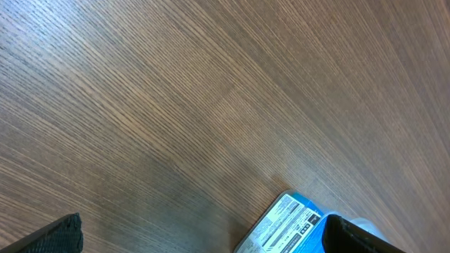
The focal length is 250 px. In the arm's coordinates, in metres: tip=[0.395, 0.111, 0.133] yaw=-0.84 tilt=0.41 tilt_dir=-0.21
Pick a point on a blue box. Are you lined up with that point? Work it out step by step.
Blue box: at (284, 234)
Where the gripper would land: (150, 142)
Offset right in the picture ~ 0.134 m
Offset up in the picture ~ -0.104 m
Picture right, in the arm's axes = (cos(yaw), sin(yaw)) = (cos(-0.84), sin(-0.84)) = (0.667, -0.745)
Picture up, in the arm's axes = (-sin(yaw), cos(yaw)) = (0.745, 0.667)
Move = offset right * picture right + offset up * picture up = 0.134 * (0.667, -0.745) + (-0.104) * (0.745, 0.667) = (0.012, -0.169) m
New position = tip + move = (0.395, 0.111) + (0.012, -0.169) = (0.407, -0.058) m
Length of the move = sqrt(0.012**2 + (-0.169)**2) = 0.169 m
Lined up (within 0.02 m)? 0.169 >= 0.02, so no
